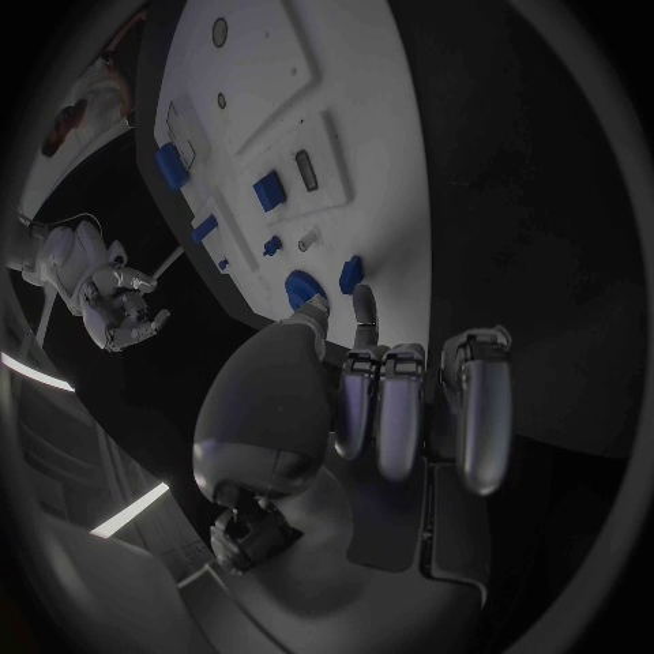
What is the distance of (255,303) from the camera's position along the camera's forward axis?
13.92 inches

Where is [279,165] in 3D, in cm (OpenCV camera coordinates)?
(-3.8, -9.8, 11.6)

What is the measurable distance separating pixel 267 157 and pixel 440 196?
0.126 metres

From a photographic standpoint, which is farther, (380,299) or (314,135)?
(380,299)

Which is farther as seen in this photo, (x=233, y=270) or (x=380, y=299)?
(x=233, y=270)

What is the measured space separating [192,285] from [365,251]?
4.373ft

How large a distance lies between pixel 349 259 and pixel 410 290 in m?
0.056

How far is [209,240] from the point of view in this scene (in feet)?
0.870

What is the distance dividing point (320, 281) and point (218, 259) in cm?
22.5

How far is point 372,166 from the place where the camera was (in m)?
0.095

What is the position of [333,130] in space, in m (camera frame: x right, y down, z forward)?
(0.002, -0.098, 0.089)

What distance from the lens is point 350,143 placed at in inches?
3.61

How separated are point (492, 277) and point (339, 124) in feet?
0.418

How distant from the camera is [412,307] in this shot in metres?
0.149

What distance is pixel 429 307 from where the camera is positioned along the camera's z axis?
0.139 m

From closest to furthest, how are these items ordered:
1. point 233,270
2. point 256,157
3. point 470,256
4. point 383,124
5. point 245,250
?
point 383,124 → point 470,256 → point 256,157 → point 245,250 → point 233,270

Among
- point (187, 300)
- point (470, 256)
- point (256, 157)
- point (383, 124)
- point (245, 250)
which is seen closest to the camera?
point (383, 124)

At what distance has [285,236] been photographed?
0.181 metres

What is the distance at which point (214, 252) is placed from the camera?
0.937ft

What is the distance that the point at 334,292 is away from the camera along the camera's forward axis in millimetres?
194

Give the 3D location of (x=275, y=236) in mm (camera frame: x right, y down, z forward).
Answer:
(-59, -80, 188)

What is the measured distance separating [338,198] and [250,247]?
0.546 feet

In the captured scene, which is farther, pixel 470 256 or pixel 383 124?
pixel 470 256
